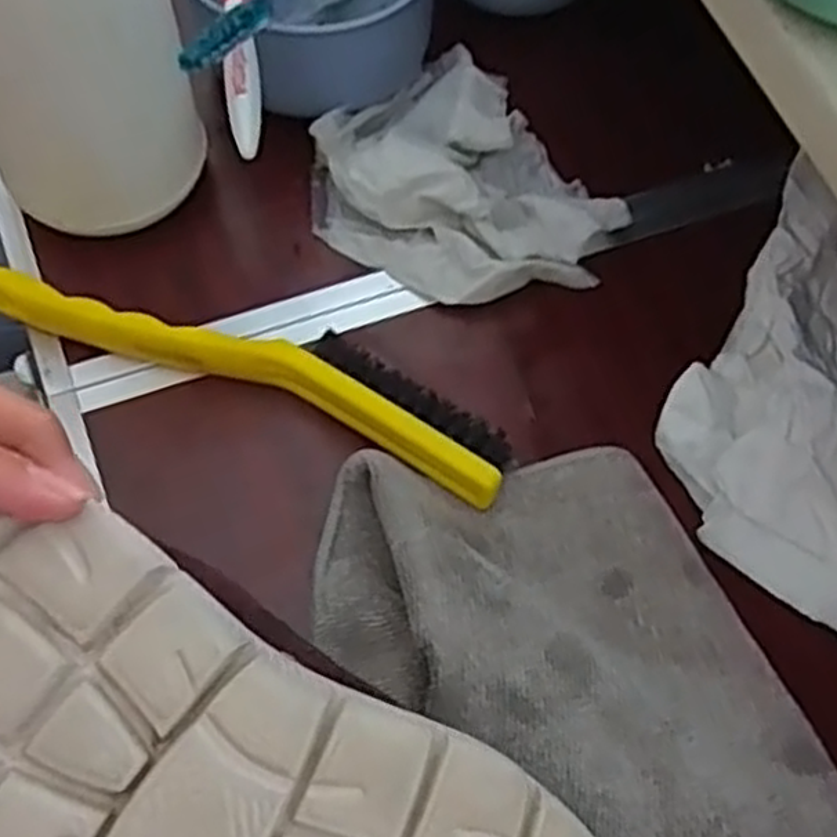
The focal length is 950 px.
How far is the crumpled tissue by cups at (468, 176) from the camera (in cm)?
40.3
